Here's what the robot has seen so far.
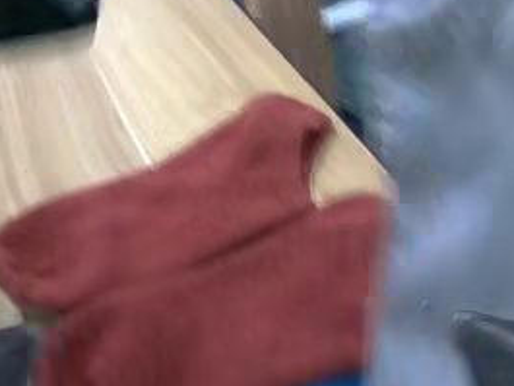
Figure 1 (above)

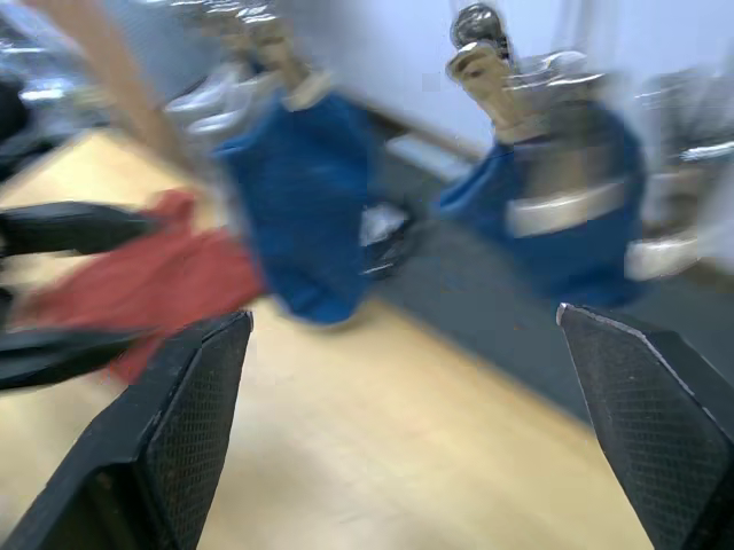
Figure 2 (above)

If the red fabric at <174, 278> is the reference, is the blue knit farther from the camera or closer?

closer

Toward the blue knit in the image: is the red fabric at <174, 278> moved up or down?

up

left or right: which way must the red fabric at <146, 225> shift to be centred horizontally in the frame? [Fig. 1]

right

